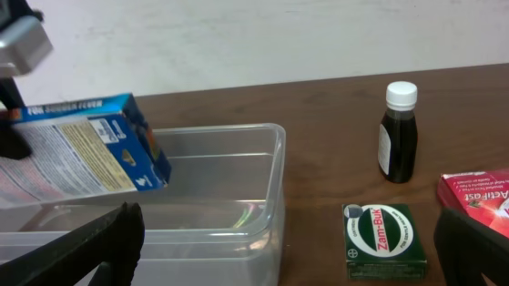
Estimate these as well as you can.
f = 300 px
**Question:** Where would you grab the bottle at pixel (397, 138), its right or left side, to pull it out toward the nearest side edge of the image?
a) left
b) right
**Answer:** b

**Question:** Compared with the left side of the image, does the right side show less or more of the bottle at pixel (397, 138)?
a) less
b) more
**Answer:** b

